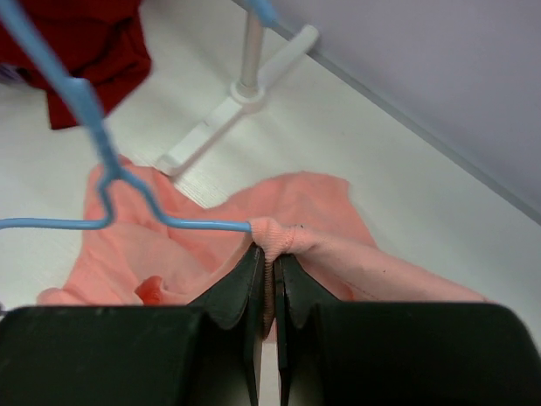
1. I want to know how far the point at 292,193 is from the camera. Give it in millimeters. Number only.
519
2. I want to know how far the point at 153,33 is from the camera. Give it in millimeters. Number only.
569
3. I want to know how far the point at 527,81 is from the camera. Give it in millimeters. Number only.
462
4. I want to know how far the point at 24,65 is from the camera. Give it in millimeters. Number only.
440
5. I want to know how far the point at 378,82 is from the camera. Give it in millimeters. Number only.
608
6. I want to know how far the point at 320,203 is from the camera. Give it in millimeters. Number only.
525
